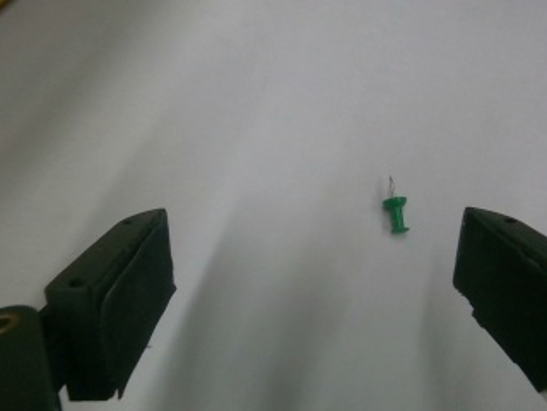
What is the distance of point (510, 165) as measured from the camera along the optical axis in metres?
0.160

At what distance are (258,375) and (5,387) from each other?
3.45 inches

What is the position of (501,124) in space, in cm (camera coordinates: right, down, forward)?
(10.4, -3.7, 16.7)

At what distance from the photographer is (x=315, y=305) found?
133 millimetres

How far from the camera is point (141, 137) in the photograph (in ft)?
0.497

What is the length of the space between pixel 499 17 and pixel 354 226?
0.477ft

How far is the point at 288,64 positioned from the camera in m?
0.170

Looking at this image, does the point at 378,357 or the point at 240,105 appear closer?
the point at 378,357

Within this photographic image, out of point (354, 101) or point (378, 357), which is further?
point (354, 101)

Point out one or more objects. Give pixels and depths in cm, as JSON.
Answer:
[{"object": "push pin", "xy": [397, 214], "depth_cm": 14.4}]

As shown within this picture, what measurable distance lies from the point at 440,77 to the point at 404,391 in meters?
0.137

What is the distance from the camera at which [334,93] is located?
166mm

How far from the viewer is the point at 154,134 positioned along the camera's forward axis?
15.3 centimetres

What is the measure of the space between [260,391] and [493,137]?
14.4 cm

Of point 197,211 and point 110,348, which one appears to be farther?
point 197,211

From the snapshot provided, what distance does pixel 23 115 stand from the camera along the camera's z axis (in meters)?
0.151

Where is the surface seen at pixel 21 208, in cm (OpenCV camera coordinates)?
(-9.4, 0.1, 13.8)

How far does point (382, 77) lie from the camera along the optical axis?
0.172 m
